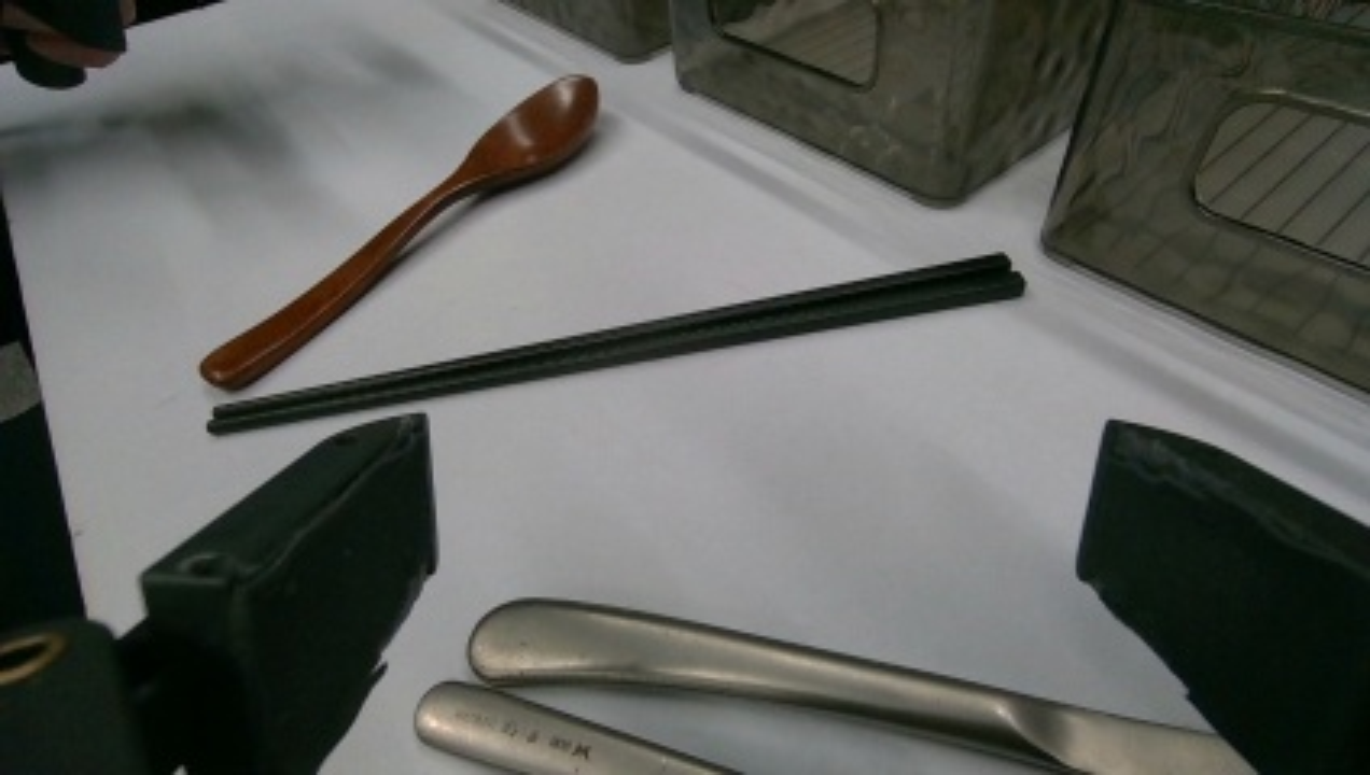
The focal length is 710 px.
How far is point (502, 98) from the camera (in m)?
0.33
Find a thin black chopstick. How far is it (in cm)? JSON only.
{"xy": [974, 282], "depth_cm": 20.5}
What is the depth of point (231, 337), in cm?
23.2
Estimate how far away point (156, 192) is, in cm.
30.7
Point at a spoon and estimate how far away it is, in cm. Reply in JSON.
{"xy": [534, 137], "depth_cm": 27.1}
